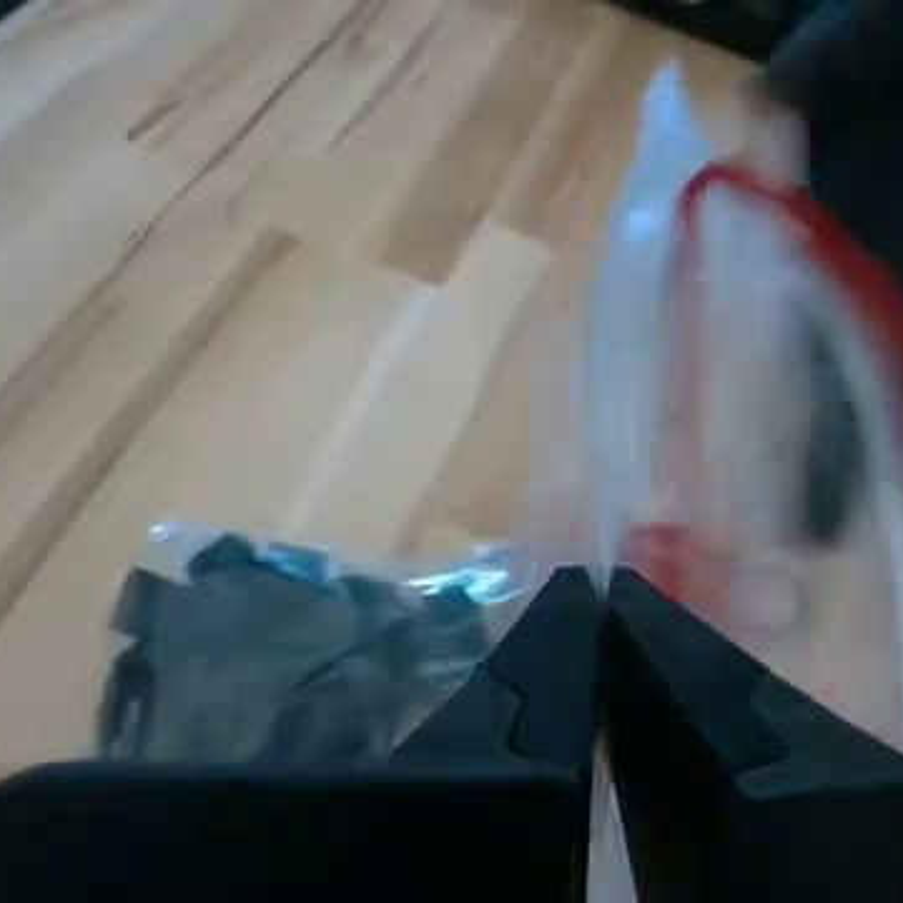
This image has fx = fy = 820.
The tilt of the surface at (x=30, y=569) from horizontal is 0 deg.
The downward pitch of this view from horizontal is 59 deg.
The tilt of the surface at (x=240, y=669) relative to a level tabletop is 9 deg.
